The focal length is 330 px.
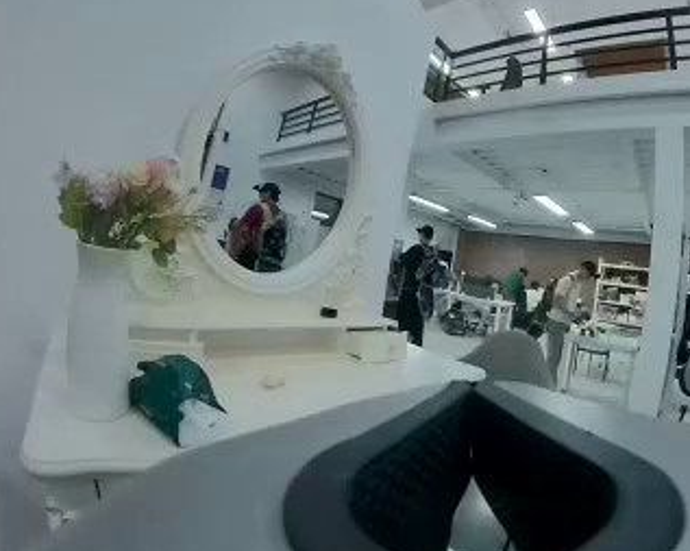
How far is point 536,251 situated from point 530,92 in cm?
324.8

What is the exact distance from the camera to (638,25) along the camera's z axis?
5.326 feet

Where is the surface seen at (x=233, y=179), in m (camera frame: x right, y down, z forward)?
(-0.292, -0.235, 0.855)

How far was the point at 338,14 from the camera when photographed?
0.848 metres

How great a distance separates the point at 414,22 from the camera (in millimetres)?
1038

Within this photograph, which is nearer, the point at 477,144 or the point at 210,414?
the point at 210,414

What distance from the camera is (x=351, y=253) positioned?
1.063 metres

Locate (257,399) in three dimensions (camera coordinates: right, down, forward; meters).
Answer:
(-0.164, 0.225, 0.625)

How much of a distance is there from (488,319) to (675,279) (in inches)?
141.64

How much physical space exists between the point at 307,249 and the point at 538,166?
3.362 meters

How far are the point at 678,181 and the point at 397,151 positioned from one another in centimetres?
207.9

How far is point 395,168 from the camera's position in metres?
1.141

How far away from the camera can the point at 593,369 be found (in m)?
3.845

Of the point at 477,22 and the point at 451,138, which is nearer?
the point at 451,138

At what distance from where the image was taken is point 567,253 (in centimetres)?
454.0

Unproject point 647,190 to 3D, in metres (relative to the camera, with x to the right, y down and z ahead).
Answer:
(3.582, -0.958, 2.750)

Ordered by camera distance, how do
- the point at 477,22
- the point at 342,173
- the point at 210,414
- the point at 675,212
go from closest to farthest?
the point at 210,414, the point at 342,173, the point at 675,212, the point at 477,22

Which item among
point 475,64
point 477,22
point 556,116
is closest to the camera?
point 556,116

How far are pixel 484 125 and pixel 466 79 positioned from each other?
0.799 metres

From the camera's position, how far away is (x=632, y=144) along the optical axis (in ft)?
6.391

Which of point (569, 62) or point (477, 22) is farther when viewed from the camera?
point (477, 22)

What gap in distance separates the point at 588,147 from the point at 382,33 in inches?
99.93

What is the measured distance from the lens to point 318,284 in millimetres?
1022
